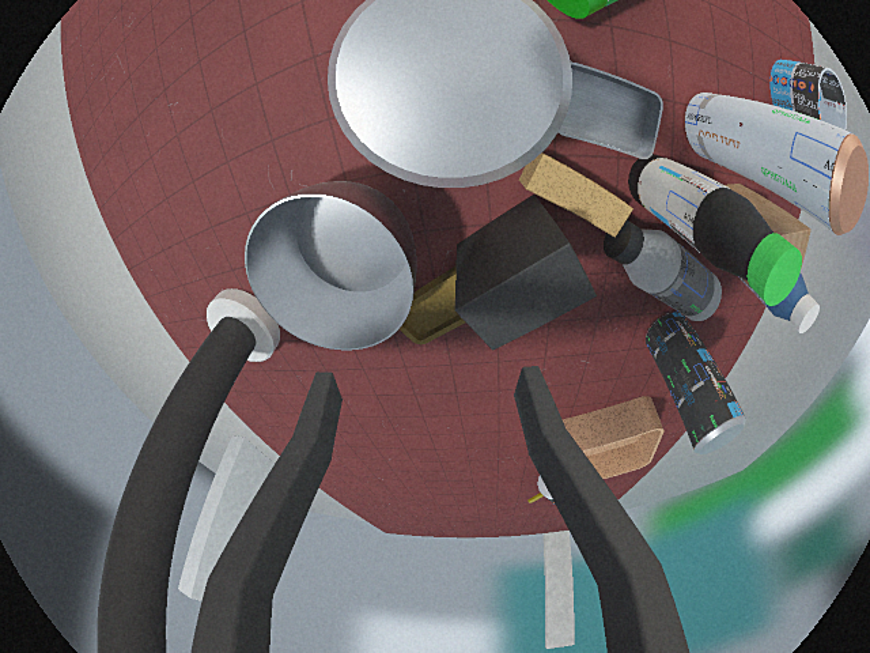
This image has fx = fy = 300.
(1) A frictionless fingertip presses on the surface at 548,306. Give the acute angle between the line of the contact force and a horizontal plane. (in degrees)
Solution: 90
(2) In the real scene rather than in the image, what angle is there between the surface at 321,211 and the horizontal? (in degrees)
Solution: 0
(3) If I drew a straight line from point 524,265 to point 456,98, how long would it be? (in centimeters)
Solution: 9
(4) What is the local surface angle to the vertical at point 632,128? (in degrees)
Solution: 90
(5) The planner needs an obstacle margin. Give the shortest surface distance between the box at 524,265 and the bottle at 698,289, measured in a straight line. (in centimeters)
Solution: 3
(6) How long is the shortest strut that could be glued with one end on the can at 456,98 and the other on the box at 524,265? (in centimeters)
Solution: 5
